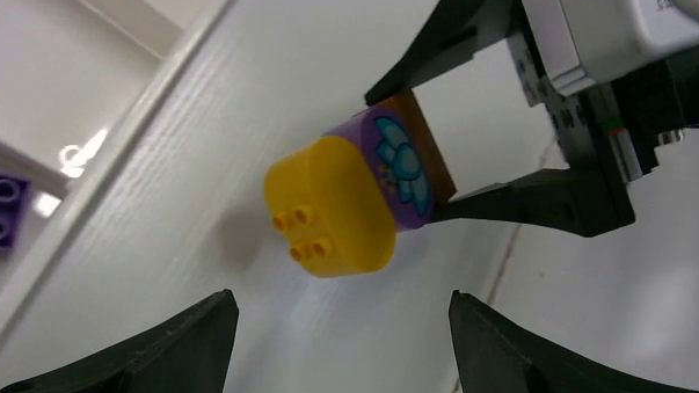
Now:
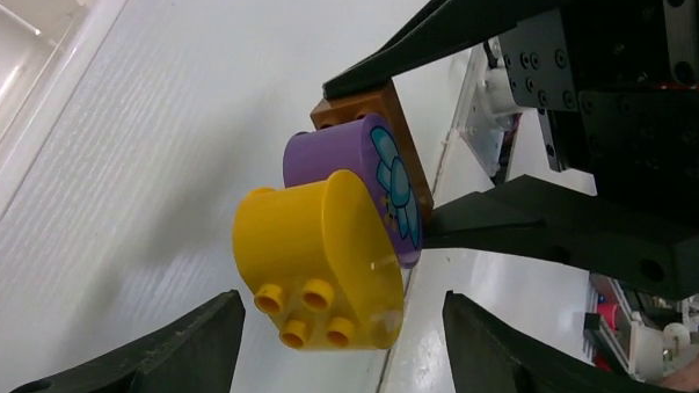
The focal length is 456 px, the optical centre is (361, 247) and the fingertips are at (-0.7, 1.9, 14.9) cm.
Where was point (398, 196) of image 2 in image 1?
[402, 171]
